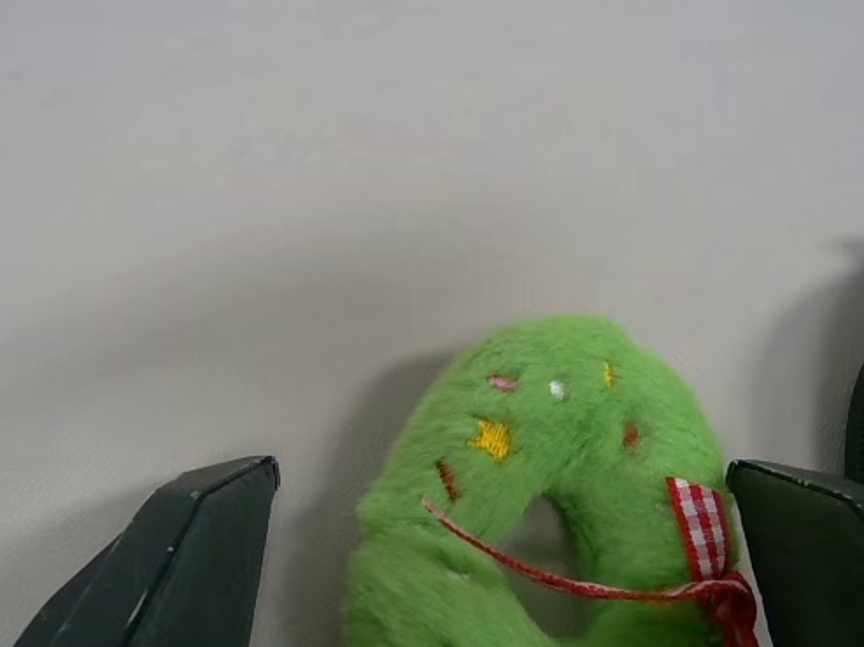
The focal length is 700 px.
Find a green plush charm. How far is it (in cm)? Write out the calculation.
Location: (558, 411)
Opposite edges: (347, 628), (727, 530)
Apparent size = sqrt((727 - 347)^2 + (628 - 530)^2) = 392 px
Physical size: about 5.4 cm
Depth = focal length * physical size / apparent size = 700 * 5.4 / 392 = 9.6 cm
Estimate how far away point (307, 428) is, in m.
0.11
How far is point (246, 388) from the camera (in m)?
0.11
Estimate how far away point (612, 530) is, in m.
0.10
